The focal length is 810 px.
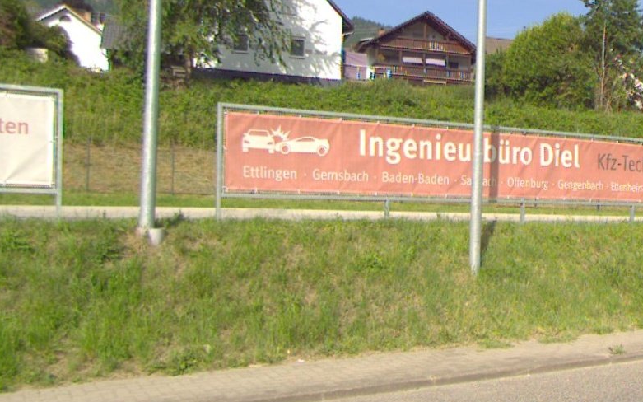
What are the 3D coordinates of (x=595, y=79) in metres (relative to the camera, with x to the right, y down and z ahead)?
(17.63, -7.57, 50.20)

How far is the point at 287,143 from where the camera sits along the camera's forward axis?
967 centimetres

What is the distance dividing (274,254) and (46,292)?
214 cm

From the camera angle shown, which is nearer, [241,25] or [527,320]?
[527,320]

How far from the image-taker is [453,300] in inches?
347

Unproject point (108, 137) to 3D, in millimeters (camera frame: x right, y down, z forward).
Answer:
(-9496, -2779, 40111)

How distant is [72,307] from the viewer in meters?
7.64

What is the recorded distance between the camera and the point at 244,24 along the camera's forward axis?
147 feet

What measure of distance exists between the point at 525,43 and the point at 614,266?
5424 cm

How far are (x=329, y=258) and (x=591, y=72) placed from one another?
47.4m

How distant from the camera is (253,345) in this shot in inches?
303

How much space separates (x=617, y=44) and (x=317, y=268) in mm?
48790

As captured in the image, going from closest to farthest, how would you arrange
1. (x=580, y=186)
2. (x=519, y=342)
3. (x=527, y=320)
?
(x=519, y=342), (x=527, y=320), (x=580, y=186)

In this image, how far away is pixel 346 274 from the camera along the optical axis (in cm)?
873

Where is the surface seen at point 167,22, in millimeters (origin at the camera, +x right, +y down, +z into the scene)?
(-8294, -9598, 48275)

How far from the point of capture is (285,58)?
176ft

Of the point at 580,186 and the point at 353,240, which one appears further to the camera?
the point at 580,186

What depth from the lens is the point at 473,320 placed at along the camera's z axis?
28.5 feet

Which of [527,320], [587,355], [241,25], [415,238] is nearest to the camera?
[587,355]

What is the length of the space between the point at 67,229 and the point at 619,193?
764 cm

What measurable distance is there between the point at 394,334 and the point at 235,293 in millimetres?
1609

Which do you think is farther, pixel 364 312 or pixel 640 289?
pixel 640 289

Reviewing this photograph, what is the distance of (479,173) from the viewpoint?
1074cm
